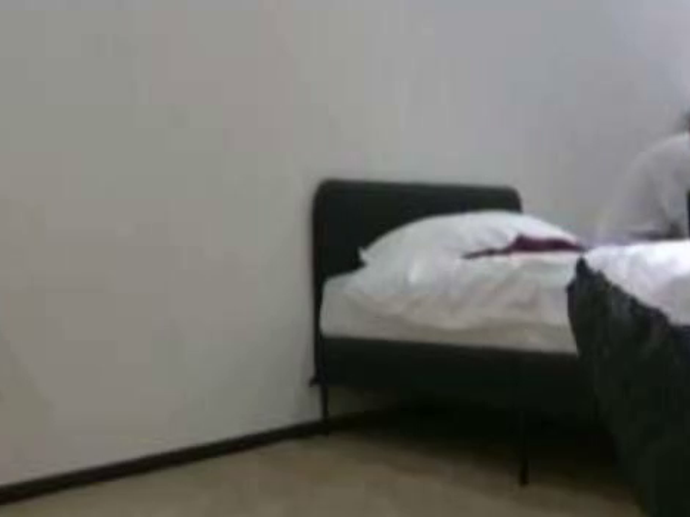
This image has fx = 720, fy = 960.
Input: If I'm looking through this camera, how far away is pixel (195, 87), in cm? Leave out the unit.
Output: 272.4
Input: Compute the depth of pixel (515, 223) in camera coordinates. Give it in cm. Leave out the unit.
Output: 326.8
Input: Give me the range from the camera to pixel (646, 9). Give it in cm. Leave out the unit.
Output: 510.6
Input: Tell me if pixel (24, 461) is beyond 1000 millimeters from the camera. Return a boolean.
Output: true
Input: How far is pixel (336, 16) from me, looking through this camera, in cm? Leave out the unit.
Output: 325.3
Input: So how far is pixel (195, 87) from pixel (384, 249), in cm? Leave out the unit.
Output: 93.3
